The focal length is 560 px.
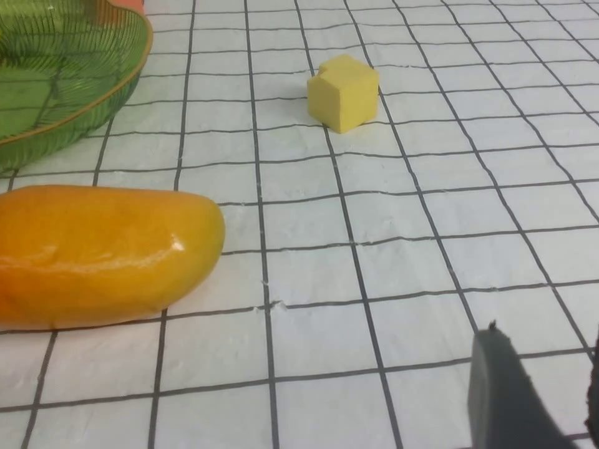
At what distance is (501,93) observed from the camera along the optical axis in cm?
44.6

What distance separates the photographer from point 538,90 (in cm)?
44.8

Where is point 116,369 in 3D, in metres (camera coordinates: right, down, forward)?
(-0.083, 0.066, 0.262)

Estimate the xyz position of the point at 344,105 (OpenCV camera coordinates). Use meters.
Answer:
(0.031, -0.082, 0.389)

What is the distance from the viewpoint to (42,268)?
24.0 centimetres

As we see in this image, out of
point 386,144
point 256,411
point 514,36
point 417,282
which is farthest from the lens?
point 514,36

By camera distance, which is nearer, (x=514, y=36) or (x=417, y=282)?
(x=417, y=282)

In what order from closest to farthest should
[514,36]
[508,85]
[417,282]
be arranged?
[417,282] → [508,85] → [514,36]

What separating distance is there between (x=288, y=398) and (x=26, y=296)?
117mm

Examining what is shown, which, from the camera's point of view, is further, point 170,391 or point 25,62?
point 25,62

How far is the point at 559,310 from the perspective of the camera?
0.913ft

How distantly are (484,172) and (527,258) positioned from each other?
0.08 metres

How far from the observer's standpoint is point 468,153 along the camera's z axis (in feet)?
1.26

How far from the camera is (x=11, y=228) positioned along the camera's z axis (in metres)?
0.25

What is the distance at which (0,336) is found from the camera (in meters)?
0.28

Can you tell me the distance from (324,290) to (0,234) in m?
0.15

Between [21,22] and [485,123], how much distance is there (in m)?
0.39

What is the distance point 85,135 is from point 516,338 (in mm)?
312

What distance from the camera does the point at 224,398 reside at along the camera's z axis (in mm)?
248

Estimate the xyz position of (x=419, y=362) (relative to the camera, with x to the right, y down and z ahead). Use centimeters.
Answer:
(5.6, 6.4, 25.8)

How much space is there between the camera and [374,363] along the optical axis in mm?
259

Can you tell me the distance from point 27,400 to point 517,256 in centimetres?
25.2

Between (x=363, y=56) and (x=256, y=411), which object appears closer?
(x=256, y=411)
